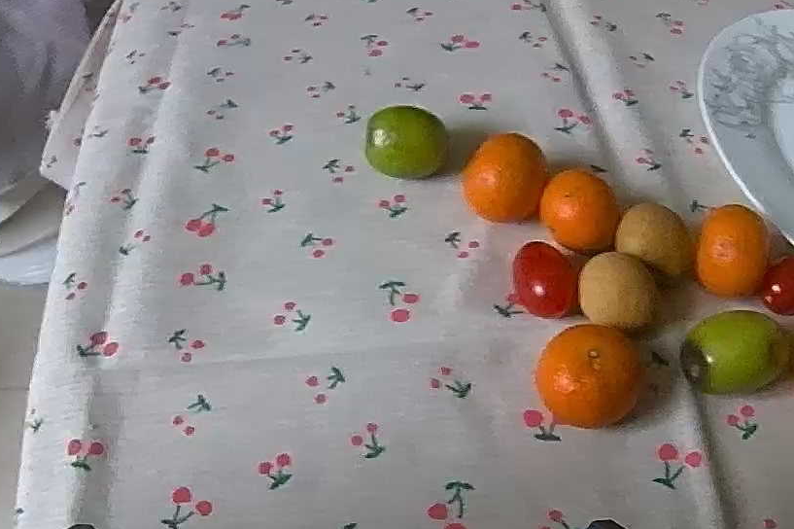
Would a gripper nudging the red tomato @ x=540, y=273 straight to the image's vertical midline push it right or left? left
I want a half-size crop that includes the red tomato @ x=540, y=273. Which half do I discard, left or right? left
